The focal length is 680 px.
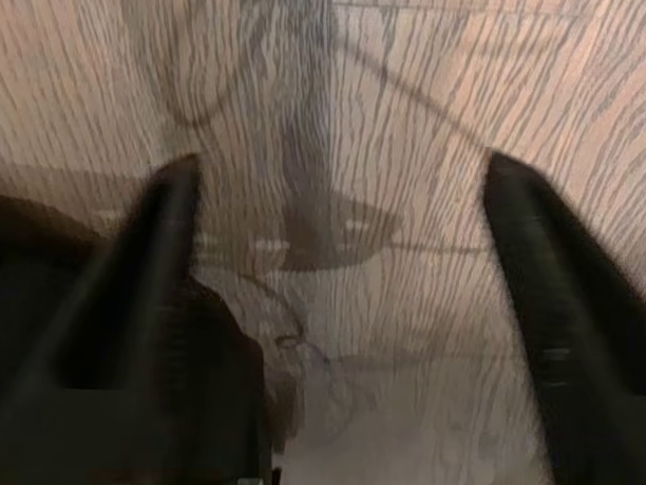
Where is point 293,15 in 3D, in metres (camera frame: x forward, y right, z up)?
(0.322, -0.015, 0.110)

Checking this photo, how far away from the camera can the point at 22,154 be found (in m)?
0.42

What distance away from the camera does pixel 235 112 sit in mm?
376

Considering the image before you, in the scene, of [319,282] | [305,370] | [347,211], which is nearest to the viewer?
[347,211]

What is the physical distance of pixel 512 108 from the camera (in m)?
0.36

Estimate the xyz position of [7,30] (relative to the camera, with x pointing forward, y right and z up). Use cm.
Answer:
(34.0, -16.6, 11.2)

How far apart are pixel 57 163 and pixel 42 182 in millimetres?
27

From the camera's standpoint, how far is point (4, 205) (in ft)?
1.52

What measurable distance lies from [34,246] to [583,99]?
390 mm

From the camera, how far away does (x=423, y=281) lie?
0.50m

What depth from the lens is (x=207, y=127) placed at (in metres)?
0.39

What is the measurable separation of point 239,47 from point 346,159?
0.317 ft

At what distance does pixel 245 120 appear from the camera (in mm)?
382

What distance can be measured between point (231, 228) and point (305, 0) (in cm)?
18.9

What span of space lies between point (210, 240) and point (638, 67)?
0.941 ft

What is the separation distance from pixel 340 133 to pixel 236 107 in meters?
0.06

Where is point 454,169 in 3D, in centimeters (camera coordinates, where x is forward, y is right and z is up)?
(40.0, 7.5, 4.4)

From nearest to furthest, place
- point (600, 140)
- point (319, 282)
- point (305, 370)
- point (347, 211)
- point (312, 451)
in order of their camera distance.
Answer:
point (600, 140) → point (347, 211) → point (319, 282) → point (305, 370) → point (312, 451)

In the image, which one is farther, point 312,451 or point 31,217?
point 312,451

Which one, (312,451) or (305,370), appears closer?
(305,370)

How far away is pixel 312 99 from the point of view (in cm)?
36.4

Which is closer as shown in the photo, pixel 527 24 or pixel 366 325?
pixel 527 24

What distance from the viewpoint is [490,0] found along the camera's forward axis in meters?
0.31
